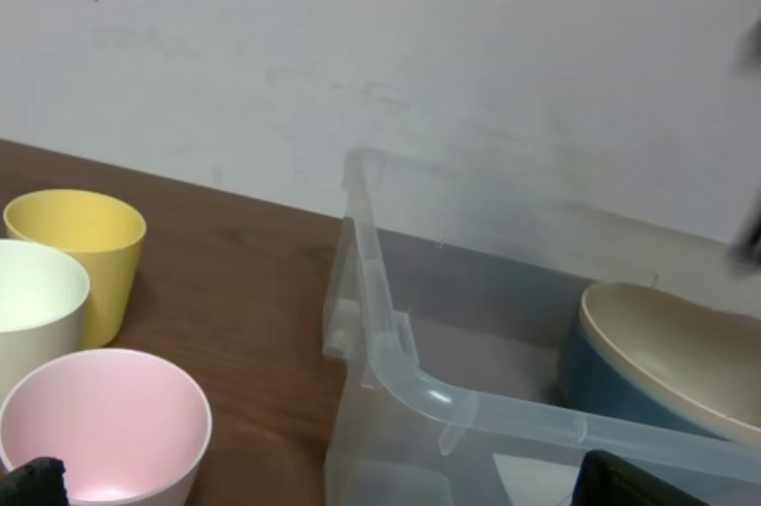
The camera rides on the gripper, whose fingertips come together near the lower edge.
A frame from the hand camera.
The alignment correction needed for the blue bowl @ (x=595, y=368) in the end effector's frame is 0.191 metres right and 0.128 metres down.
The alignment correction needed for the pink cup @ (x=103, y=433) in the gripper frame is 0.095 metres left and 0.092 metres down.
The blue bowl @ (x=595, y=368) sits 0.322 metres from the gripper's fingertips.
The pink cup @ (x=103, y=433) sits 0.178 metres from the gripper's fingertips.
